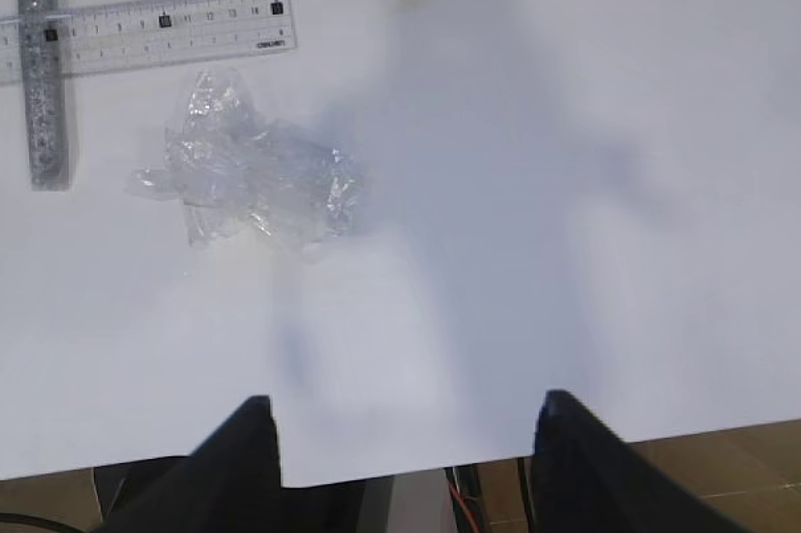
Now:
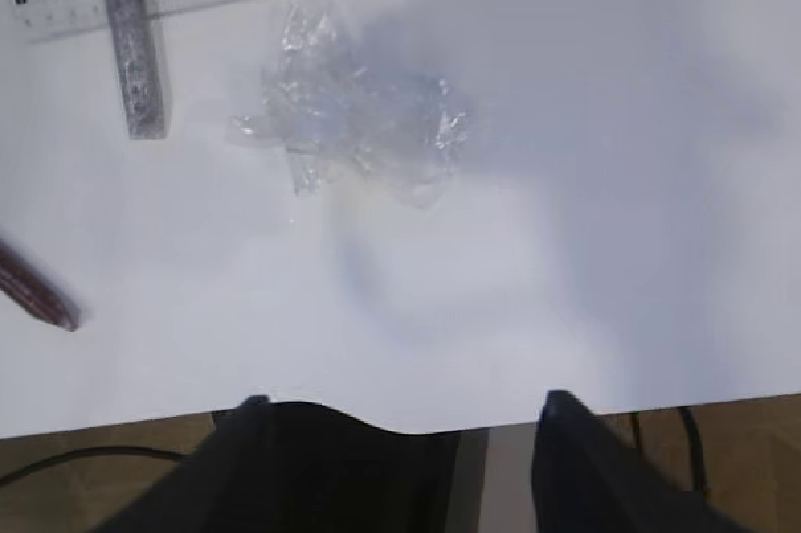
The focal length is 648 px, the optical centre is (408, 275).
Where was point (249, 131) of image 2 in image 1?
[149, 184]
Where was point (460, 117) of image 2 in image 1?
[350, 182]
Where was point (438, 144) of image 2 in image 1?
[330, 206]
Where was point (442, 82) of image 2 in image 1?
[336, 151]
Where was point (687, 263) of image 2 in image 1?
[549, 321]
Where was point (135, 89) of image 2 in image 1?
[42, 141]
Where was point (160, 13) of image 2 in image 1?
[74, 74]
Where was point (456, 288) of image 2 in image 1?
[342, 341]
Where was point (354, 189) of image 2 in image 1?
[249, 244]
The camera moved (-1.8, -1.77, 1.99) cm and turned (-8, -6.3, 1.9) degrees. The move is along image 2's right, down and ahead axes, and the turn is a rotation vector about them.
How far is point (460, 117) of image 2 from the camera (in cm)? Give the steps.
Match in image 1: (350, 182)
Lens distortion: small
Corrected for the turn = (350, 182) rotated by (8, 6.3, -1.9) degrees = (416, 89)
Shift in x = 416 − 460 = -44 px
Pixels from centre = 416 − 408 = 8 px
Depth = (focal length × move right − pixels from centre × move ahead) / shift = (648 × (-1.8) − 8 × 1.99) / (-44) = (-1166.4 − 15.92) / (-44) = -1182.32 / (-44) = 26.9 cm
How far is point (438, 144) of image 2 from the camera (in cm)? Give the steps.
Match in image 1: (330, 206)
Lens distortion: small
Corrected for the turn = (330, 206) rotated by (8, 6.3, -1.9) degrees = (397, 115)
Shift in x = 397 − 438 = -41 px
Pixels from centre = 397 − 408 = -11 px
Depth = (focal length × move right − pixels from centre × move ahead) / shift = (648 × (-1.8) − (-11) × 1.99) / (-41) = (-1166.4 − (-21.89)) / (-41) = -1144.51 / (-41) = 27.9 cm
